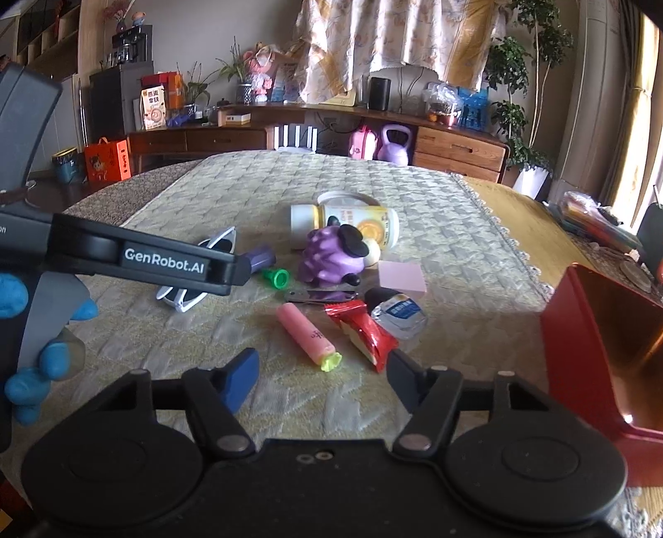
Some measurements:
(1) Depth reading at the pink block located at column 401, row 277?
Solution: 26.5 cm
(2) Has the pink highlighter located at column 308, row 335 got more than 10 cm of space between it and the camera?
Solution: Yes
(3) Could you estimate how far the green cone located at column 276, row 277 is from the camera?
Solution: 24.9 cm
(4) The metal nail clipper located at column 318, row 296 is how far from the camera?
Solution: 24.4 cm
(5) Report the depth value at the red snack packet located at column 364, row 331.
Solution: 19.9 cm
